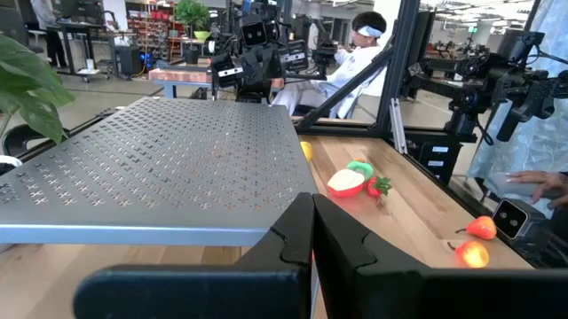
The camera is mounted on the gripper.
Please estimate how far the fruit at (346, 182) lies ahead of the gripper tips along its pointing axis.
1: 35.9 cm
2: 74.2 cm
1
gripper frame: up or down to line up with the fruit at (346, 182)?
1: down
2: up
1
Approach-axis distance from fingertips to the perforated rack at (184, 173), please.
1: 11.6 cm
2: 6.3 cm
1
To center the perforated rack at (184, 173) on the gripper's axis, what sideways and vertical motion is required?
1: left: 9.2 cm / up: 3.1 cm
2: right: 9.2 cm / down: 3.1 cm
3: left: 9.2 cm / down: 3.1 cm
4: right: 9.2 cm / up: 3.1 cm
3
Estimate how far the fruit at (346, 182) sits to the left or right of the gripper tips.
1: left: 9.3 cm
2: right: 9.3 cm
2
